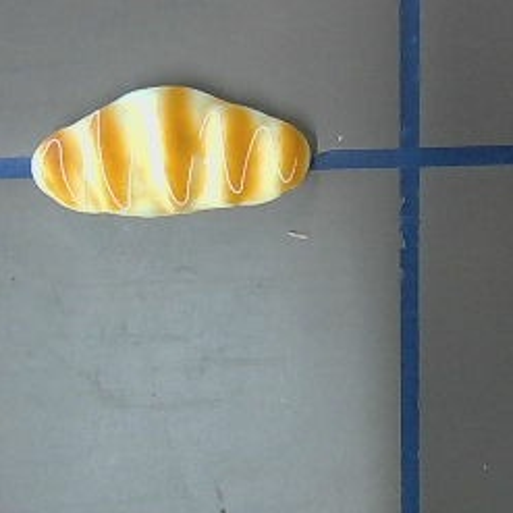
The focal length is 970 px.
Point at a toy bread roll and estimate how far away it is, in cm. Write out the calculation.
Pixel: (175, 156)
Edges: (33, 164), (303, 137)
Apparent size = √((303 − 33)² + (164 − 137)²) = 271 px
True size ≈ 13.3 cm
Depth = focal length × true size ÷ apparent size = 970 × 13.3 ÷ 271 = 47.6 cm
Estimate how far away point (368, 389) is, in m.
0.525
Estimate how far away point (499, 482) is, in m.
0.535
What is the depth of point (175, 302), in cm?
51.6
